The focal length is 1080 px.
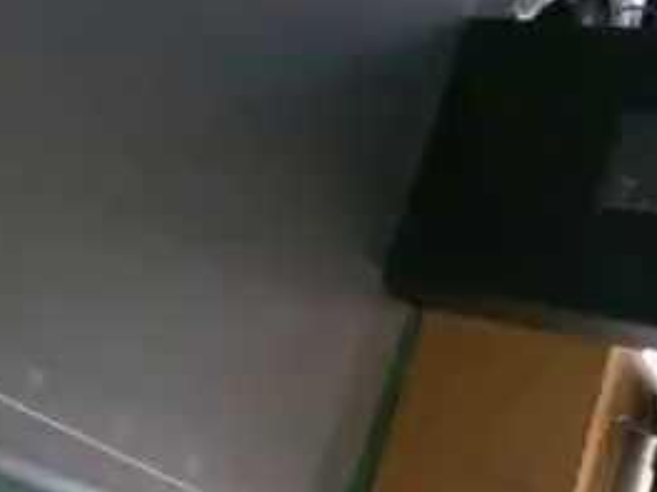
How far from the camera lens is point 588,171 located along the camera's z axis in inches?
19.89

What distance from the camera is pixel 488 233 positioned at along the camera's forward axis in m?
0.515

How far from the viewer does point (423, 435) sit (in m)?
0.642

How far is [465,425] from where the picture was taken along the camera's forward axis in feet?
2.074

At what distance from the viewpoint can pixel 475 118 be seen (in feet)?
1.769
